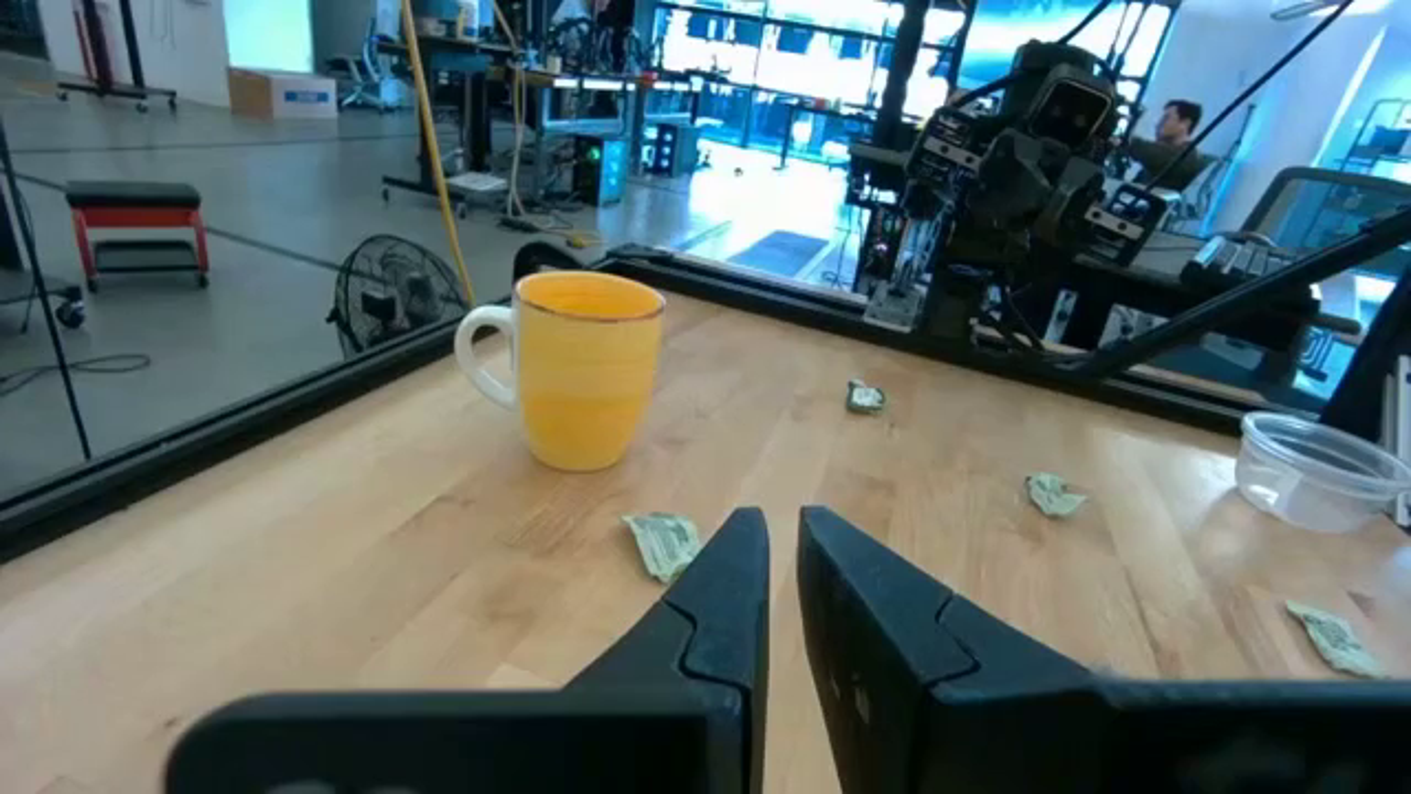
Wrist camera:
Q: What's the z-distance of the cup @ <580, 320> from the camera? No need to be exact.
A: 0.38m.
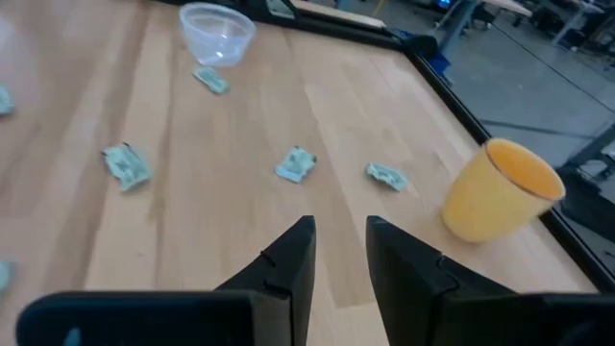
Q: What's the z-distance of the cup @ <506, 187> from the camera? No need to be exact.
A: 0.29m.
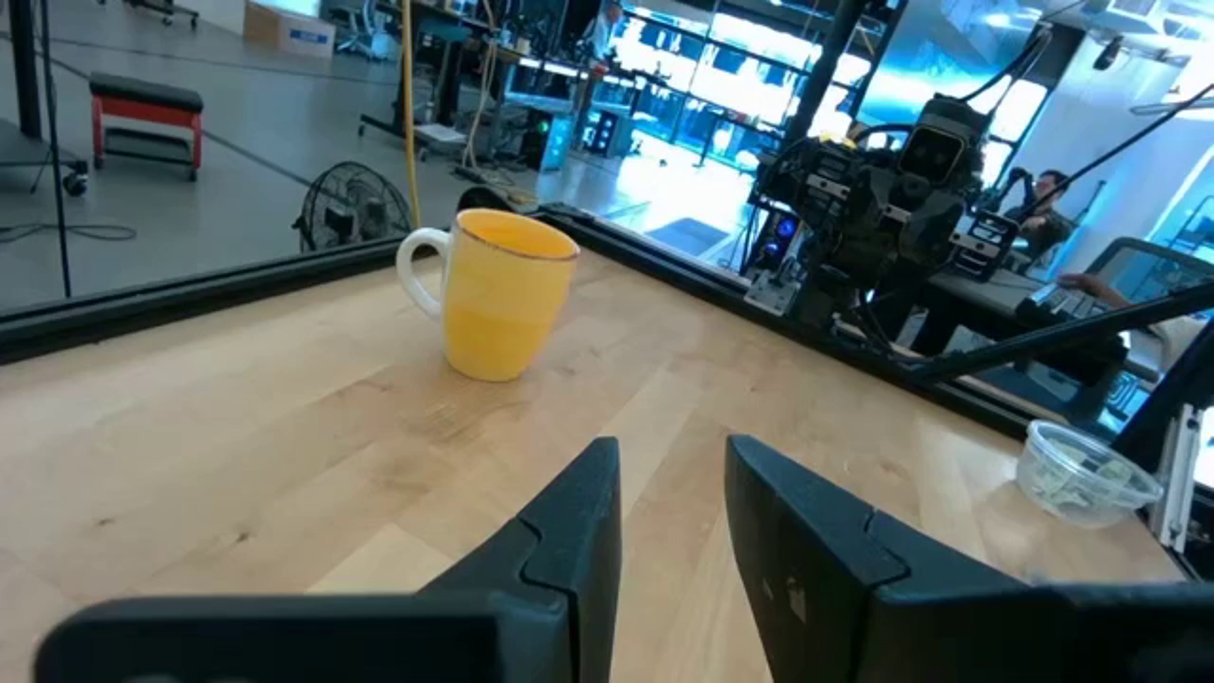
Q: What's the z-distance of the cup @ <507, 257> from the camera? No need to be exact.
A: 0.38m.
